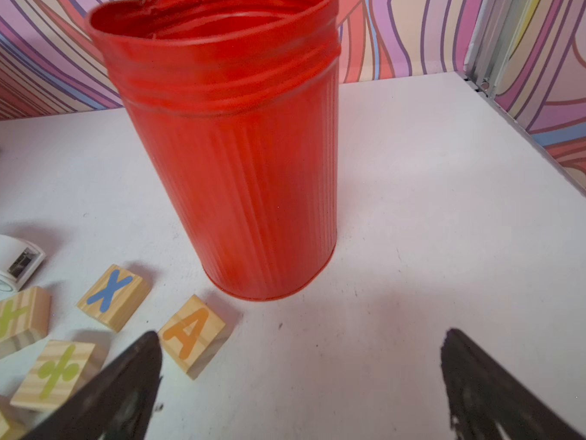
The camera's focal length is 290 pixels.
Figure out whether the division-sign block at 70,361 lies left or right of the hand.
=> left
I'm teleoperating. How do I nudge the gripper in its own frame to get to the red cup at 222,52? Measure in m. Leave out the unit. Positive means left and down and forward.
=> 0.027, -0.081, 0.036
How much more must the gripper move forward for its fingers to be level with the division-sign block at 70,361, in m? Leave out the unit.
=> 0.039
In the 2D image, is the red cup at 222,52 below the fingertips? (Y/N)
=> N
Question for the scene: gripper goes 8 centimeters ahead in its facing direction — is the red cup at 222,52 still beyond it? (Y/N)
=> N
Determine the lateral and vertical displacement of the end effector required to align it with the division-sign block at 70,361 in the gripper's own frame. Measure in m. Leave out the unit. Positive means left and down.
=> 0.132, 0.069
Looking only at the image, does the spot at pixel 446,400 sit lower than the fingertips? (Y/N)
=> Y
